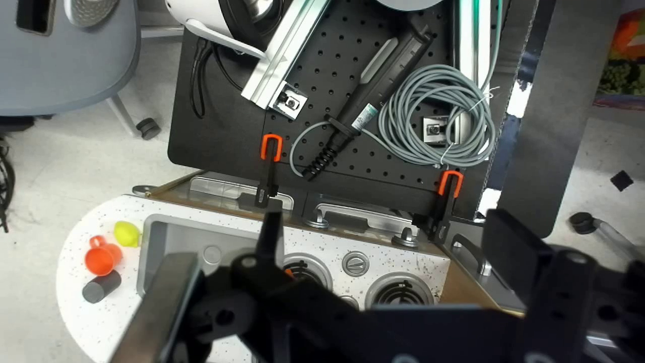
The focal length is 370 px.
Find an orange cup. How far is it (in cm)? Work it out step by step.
Pixel: (104, 255)
Edges: (90, 271), (109, 243)
Apparent size = √((109 - 90)² + (271 - 243)²) = 34 px
Physical size ≈ 6.3 cm
Depth = focal length · physical size / apparent size = 370 · 6.3 / 34 = 68.6 cm
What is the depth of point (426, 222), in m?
0.570
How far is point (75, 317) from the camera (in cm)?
76.9
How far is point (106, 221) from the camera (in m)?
0.733
